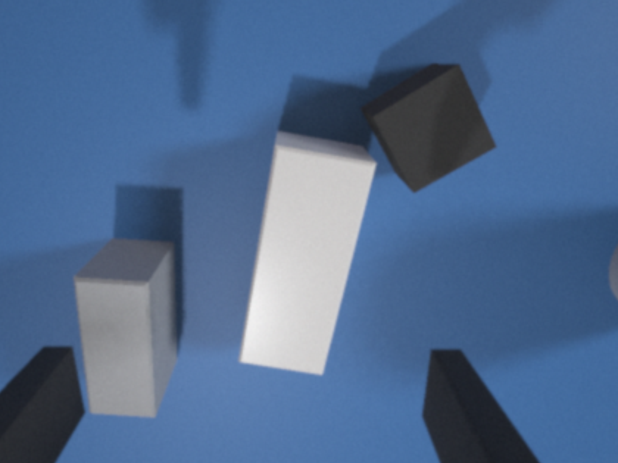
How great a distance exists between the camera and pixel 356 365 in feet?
0.862

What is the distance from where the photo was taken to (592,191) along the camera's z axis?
0.232 meters

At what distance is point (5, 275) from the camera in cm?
23.5

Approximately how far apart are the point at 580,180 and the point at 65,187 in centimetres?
25.0

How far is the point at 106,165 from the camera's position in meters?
0.217

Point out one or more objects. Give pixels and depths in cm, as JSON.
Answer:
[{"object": "block", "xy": [305, 250], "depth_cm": 19.4}]

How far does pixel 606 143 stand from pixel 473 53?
0.078 metres

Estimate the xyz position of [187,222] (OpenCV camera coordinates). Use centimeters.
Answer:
(-6.2, -0.4, 22.9)

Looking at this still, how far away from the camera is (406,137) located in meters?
0.183

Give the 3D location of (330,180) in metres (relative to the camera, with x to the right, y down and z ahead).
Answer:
(0.008, -0.020, 0.183)

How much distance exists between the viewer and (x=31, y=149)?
0.699 ft

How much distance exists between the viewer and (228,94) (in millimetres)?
209

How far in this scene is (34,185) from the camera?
0.719 ft
